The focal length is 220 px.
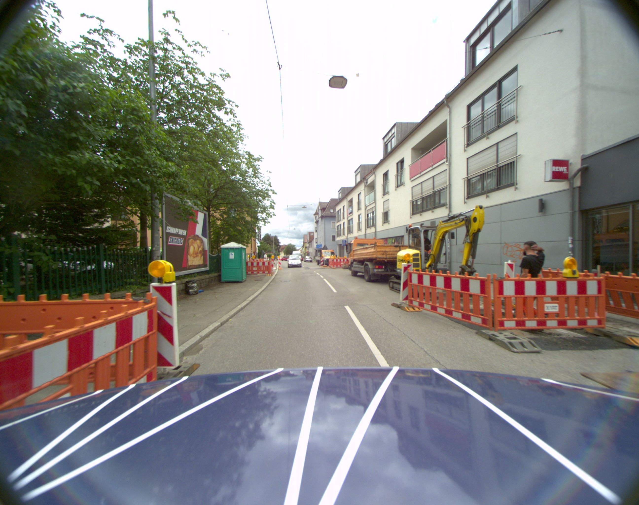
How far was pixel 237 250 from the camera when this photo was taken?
39.6 feet

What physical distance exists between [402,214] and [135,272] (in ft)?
58.1

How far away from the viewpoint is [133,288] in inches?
233

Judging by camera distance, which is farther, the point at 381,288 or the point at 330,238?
the point at 330,238

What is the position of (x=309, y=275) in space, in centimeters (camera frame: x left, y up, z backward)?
(86, -157, -1731)

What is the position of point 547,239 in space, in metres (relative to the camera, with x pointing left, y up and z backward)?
(-8.29, 0.58, -8.21)

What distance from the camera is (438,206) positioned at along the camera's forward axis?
14.3 meters

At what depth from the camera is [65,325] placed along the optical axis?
2.39 metres

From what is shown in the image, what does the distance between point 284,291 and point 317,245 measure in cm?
5355

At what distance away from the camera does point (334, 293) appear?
29.8ft

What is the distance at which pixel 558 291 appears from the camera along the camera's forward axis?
3.99 meters

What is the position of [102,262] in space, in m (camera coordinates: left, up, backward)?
(4.93, -0.18, -5.07)

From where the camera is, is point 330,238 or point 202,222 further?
point 330,238

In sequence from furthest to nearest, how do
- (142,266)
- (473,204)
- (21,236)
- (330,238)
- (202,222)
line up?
(330,238) > (473,204) > (202,222) > (142,266) > (21,236)

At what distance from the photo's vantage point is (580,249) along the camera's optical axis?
7.37 meters

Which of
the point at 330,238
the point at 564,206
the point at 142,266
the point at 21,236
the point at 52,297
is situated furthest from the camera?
the point at 330,238

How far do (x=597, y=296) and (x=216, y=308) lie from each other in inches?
347

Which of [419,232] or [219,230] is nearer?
[419,232]

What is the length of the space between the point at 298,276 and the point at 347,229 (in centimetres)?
2100

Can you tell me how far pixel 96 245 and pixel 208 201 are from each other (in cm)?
885

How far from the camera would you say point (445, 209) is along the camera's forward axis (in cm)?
1361

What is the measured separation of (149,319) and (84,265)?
3517mm

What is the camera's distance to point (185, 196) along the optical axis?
532 cm
